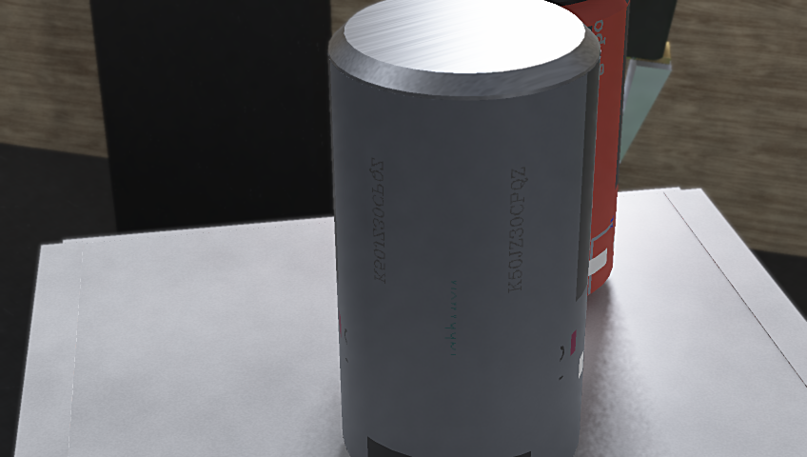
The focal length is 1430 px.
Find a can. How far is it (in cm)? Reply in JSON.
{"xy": [462, 225], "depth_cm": 33.2}
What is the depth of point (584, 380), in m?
0.428
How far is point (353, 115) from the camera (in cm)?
33.4
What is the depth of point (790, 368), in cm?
43.2
